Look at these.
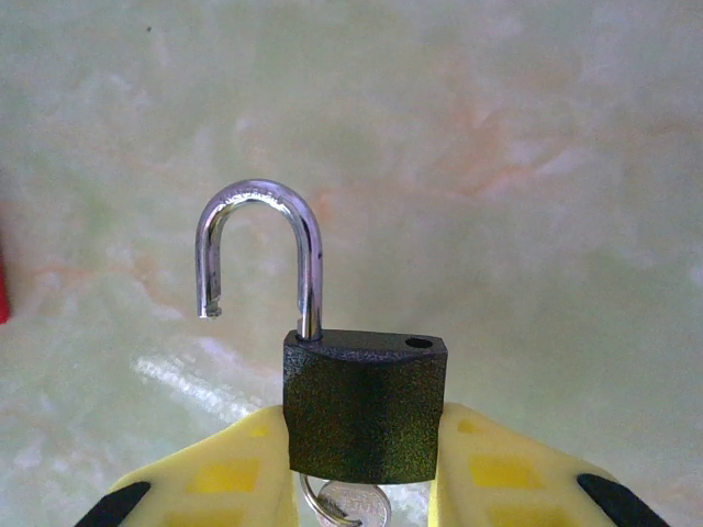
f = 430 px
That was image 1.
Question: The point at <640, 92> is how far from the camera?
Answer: 0.110 m

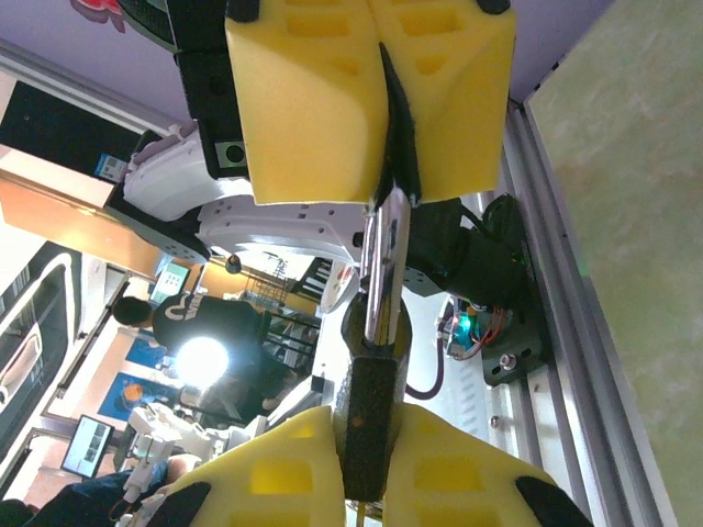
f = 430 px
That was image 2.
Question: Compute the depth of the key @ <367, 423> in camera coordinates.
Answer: 0.078 m

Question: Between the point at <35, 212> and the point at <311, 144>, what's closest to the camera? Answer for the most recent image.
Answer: the point at <311, 144>

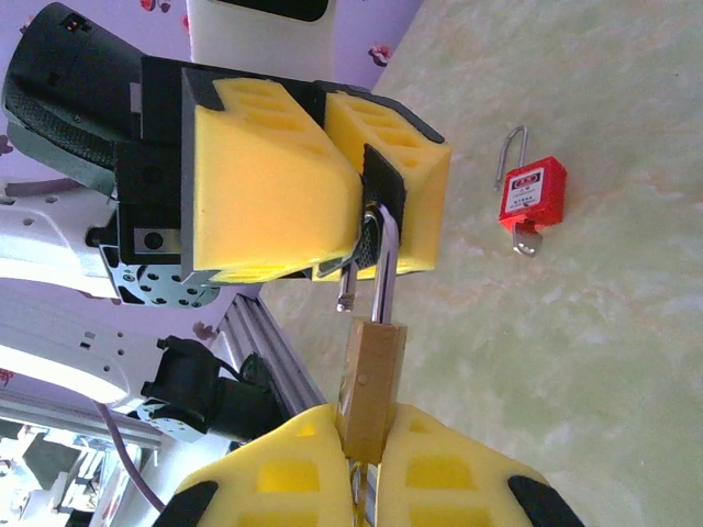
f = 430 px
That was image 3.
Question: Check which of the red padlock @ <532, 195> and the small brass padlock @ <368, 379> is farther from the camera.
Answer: the red padlock

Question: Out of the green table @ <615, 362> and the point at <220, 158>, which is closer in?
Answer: the point at <220, 158>

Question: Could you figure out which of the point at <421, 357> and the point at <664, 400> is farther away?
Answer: the point at <421, 357>

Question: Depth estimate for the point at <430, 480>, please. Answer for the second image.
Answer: 0.075 m

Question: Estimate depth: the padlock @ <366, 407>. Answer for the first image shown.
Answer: 0.081 m

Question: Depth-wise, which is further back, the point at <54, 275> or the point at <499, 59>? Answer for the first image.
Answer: the point at <54, 275>

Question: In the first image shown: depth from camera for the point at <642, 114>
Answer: 0.111 m

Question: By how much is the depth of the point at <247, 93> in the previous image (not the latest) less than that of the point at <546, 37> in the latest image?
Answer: 0.318 m

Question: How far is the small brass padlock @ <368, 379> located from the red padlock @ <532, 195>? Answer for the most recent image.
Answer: 0.258 m

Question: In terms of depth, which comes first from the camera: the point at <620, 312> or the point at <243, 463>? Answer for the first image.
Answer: the point at <243, 463>

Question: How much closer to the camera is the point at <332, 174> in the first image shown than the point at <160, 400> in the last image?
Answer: 0.276 m

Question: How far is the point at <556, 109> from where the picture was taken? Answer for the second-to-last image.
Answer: 0.450 m

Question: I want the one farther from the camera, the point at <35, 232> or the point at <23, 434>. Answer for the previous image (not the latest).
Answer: the point at <35, 232>

